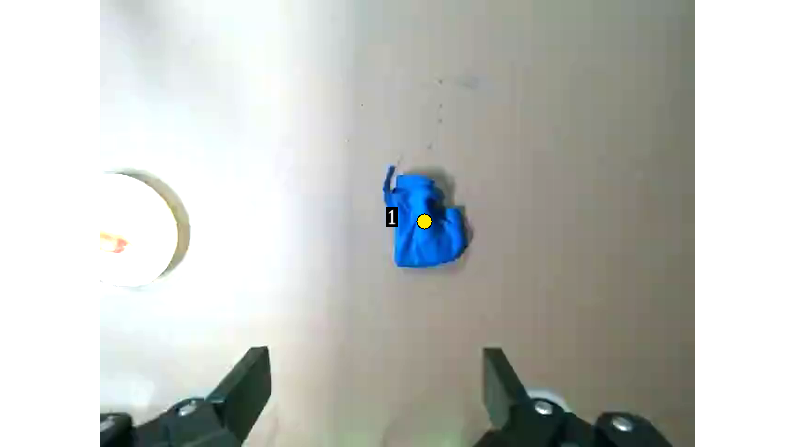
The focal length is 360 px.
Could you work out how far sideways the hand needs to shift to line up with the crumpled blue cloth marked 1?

4.4 cm to the right

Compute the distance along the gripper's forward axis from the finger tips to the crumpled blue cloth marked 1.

38.4 cm

